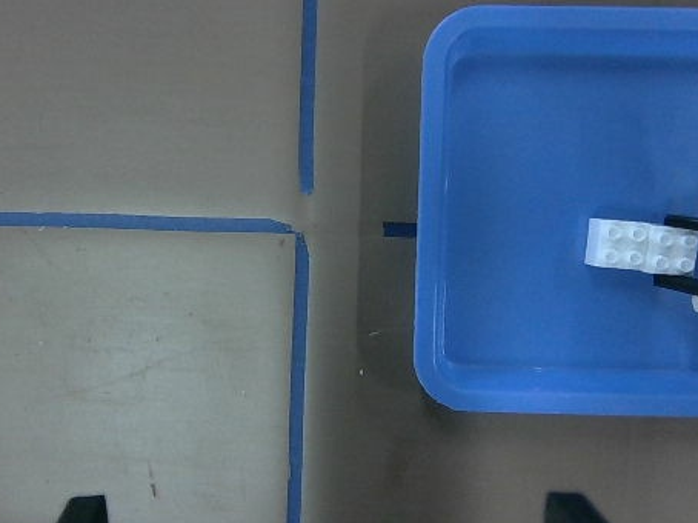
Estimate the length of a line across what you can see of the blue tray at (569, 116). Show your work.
Physical size ≈ 26.3 cm
Edges: (588, 413), (592, 8)
Apparent size = √((592 - 588)² + (413 - 8)²) = 405 px
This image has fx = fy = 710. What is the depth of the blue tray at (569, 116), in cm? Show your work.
Depth = focal length × physical size / apparent size = 710 × 26.3 / 405 = 46.1 cm
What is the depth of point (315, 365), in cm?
51.0
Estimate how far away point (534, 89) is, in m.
0.49
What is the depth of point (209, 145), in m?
0.50
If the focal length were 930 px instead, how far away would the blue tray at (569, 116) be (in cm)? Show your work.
Depth = focal length × physical size / apparent size = 930 × 26.3 / 405 = 60.4 cm
